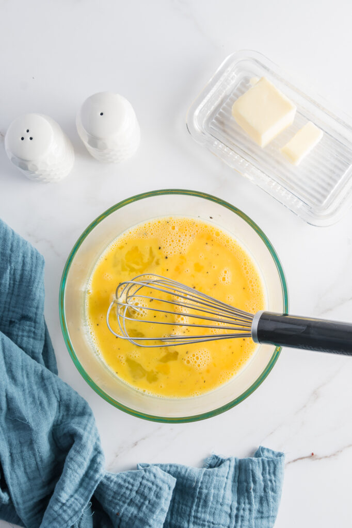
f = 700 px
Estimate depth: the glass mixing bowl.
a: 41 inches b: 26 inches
b
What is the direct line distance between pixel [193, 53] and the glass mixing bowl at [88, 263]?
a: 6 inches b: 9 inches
b
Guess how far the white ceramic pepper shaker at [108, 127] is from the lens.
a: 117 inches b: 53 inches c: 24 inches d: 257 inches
c
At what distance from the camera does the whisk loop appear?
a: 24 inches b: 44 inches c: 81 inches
a
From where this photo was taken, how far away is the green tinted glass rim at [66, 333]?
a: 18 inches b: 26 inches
b
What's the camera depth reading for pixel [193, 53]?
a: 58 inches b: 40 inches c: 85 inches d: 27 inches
d
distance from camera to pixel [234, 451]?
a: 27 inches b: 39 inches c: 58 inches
a
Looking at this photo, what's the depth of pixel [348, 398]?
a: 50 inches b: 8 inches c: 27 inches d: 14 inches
c
